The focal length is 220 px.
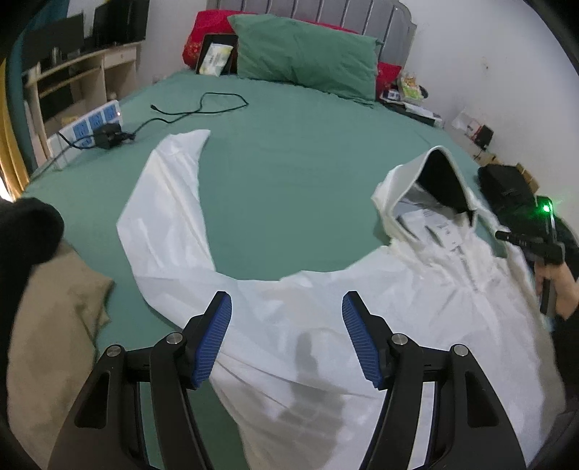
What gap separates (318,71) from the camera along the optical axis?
72.1cm

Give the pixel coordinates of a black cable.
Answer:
[203,109]

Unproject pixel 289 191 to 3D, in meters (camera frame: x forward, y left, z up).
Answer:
(0.284, -0.002, 0.058)

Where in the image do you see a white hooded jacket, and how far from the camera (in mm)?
[290,318], 162 mm

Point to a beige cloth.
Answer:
(54, 318)

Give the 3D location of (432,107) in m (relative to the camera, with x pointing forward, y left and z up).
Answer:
(1.425, -1.298, 1.153)

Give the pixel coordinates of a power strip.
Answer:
(91, 127)

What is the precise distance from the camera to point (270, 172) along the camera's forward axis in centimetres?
30.6

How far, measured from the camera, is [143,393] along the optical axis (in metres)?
0.107

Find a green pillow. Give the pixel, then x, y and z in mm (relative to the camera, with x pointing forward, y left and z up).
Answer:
(308,54), at (676, -82, 735)

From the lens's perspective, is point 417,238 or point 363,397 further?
point 417,238

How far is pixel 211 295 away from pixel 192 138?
271mm

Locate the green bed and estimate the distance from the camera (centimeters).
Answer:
(290,174), 31.2 centimeters

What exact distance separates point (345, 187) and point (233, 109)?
0.352 meters

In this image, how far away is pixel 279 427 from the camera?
0.353 feet

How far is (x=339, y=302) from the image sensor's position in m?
0.181

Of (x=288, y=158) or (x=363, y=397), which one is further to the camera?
(x=288, y=158)

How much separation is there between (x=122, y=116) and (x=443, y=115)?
2306 millimetres

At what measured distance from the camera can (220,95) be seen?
544 millimetres

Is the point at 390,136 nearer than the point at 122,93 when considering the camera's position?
Yes

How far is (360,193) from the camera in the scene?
0.314 m

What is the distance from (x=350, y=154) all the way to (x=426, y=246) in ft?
0.792

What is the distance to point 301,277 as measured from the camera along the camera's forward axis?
0.617 ft
